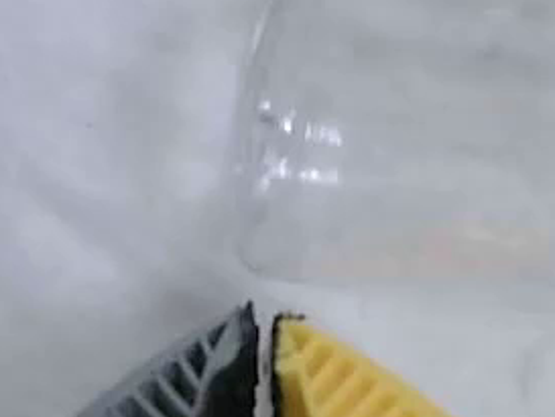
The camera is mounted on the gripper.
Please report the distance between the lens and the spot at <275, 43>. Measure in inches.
That's 5.8 in.
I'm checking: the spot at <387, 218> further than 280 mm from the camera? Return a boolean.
False
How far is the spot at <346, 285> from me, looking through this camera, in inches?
It's 5.7 in away.
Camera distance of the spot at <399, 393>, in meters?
It's roughly 0.114 m from the lens.
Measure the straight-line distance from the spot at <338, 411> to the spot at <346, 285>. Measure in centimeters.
~3.5 cm
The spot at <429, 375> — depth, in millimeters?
It's about 140 mm away.
